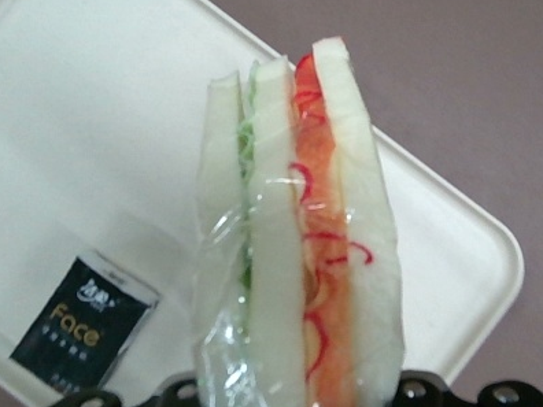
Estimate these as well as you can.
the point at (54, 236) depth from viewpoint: 36.0 centimeters
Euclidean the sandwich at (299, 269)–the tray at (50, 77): 27.9 centimeters
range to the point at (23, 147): 35.9 centimeters
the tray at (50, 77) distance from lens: 35.5 centimeters
